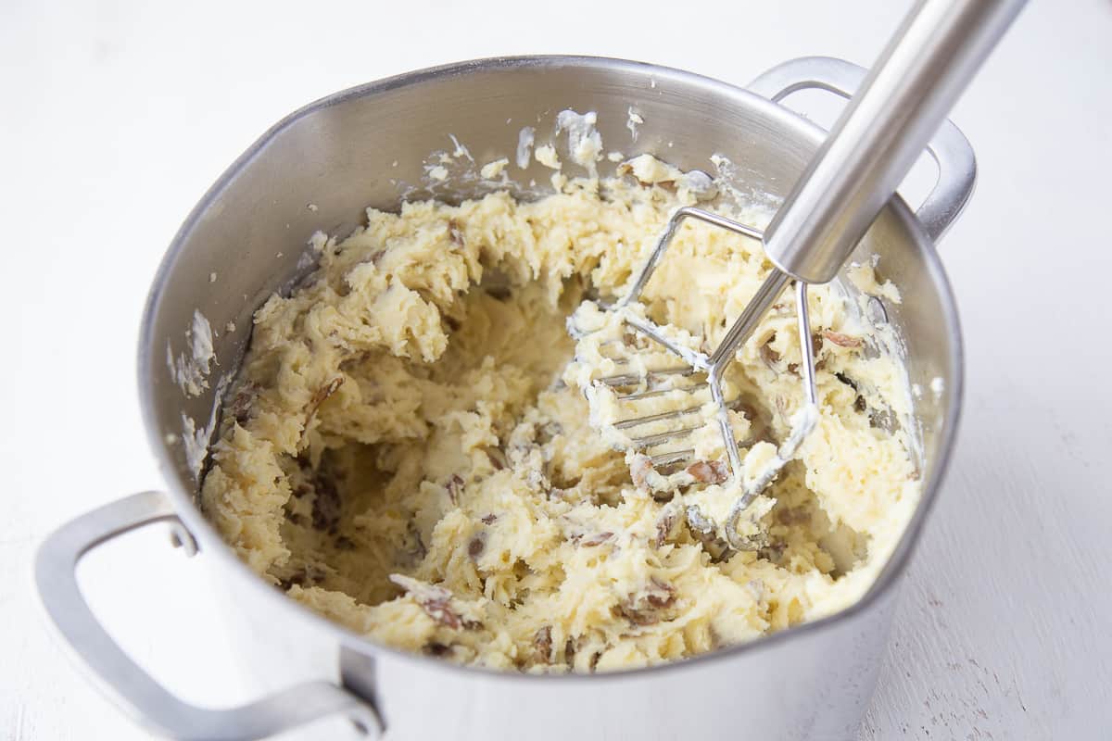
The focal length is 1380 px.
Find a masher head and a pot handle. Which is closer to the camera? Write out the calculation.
Masher head: at (685, 386), depth ~ 47.3 cm
Pot handle: at (939, 145), depth ~ 42.6 cm
Depths: 42.6 < 47.3
Closer to the camera: pot handle
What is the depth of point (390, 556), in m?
0.473
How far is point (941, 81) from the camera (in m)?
0.364
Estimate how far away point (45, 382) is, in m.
0.519
